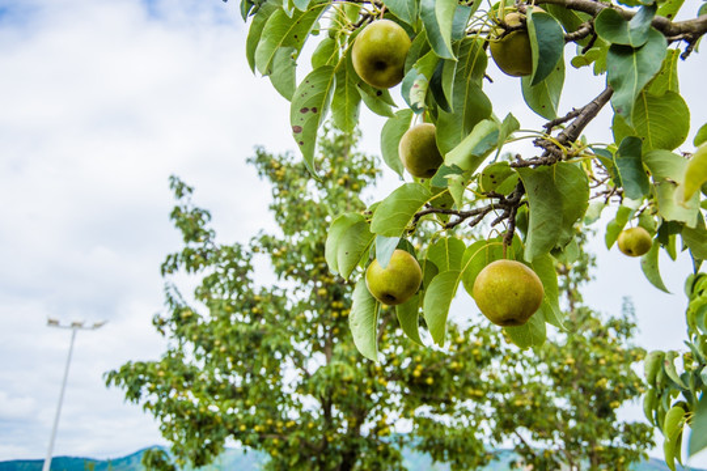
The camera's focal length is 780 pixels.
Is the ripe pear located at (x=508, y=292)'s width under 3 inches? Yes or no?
Yes.
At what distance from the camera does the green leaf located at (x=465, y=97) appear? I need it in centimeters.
69.8 centimeters.
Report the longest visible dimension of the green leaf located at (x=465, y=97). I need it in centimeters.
10.3 centimeters.
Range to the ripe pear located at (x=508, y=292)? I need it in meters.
0.721 meters.
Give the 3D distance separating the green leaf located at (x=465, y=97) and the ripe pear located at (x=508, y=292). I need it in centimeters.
18.2 centimeters.
